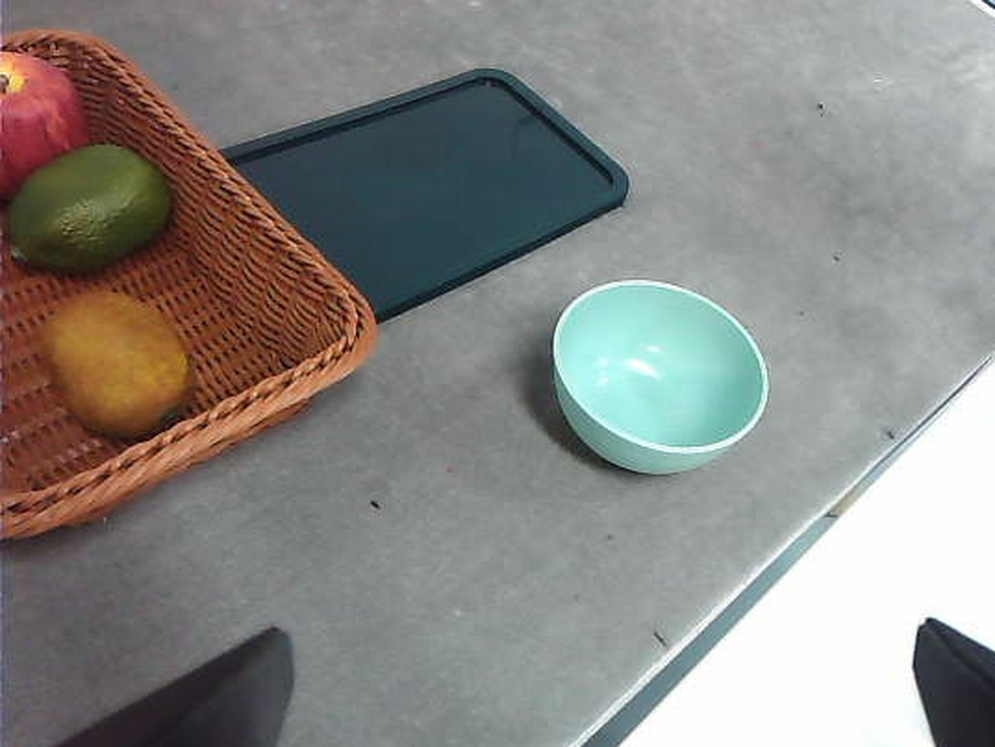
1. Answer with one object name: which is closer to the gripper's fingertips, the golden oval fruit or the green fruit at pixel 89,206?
The golden oval fruit
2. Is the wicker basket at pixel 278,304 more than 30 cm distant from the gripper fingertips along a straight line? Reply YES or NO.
YES
